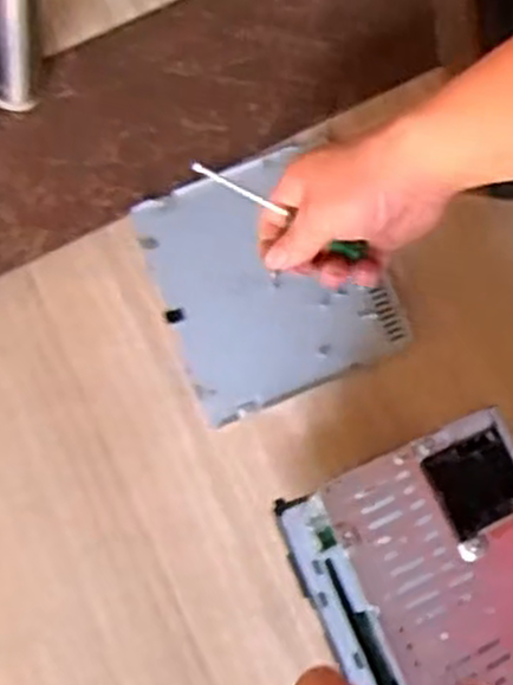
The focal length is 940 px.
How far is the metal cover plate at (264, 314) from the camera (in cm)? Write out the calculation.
Endpoints: (237, 165), (328, 383)
True size ≈ 16.9 cm
Size in pixels = √((328 − 237)² + (383 − 165)²) = 236 px
Depth = focal length × true size / size in pixels = 940 × 16.9 / 236 = 67.3 cm
